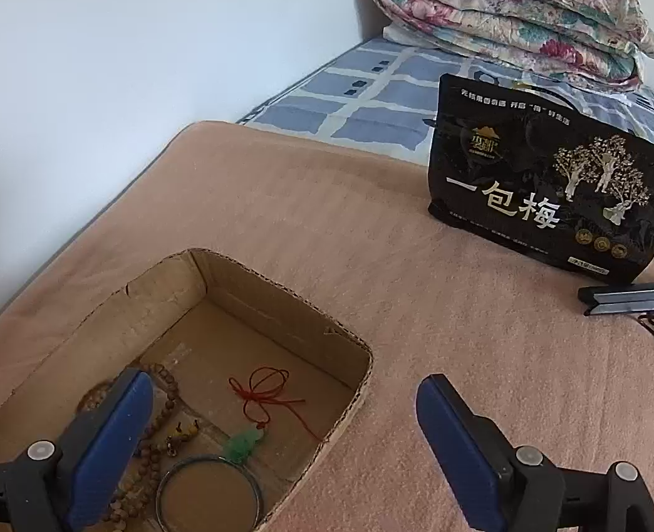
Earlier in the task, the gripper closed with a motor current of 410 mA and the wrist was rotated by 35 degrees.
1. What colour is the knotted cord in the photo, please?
Red.
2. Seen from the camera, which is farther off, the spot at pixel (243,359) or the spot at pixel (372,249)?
the spot at pixel (372,249)
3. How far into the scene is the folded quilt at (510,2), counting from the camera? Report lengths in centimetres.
68.0 centimetres
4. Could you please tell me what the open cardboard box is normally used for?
It is normally used for holding, storing or carrying things.
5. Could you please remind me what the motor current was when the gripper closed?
410 mA.
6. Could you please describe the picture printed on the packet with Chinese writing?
It shows pale trees with leafy branches and trunks shaped like figures.
